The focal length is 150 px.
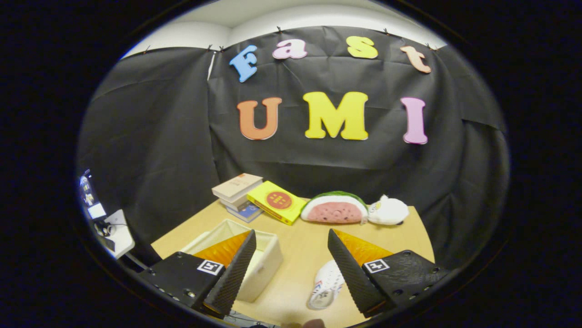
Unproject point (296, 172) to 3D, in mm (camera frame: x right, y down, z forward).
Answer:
(9, 39, 914)

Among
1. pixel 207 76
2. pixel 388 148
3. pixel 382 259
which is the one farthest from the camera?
pixel 207 76

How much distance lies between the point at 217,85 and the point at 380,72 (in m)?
1.181

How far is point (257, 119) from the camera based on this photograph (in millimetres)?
907

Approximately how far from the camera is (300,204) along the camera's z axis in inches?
26.59

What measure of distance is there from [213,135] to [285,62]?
0.832 m

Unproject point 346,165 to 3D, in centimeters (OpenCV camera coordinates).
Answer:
(29.4, -1.2, 80.5)

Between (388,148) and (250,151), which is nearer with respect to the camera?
(388,148)

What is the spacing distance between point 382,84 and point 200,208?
163.3cm

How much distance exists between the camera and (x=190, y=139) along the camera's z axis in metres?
0.869

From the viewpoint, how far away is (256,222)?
617mm

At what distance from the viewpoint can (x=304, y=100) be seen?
0.778 meters

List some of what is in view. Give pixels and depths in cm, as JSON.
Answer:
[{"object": "watermelon-slice plush", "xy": [335, 208], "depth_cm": 55.4}, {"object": "pale wooden bench", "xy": [295, 255], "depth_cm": 42.2}, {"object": "cream fabric storage box", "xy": [266, 266], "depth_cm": 28.4}, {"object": "yellow book", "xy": [276, 202], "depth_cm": 65.8}, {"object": "white plush", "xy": [388, 210], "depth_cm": 49.8}]

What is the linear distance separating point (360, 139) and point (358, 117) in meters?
0.141

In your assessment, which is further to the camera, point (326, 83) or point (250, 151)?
point (250, 151)

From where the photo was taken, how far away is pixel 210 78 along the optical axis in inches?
33.67

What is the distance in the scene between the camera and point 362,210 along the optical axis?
545 millimetres

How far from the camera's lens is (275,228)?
57.4 cm
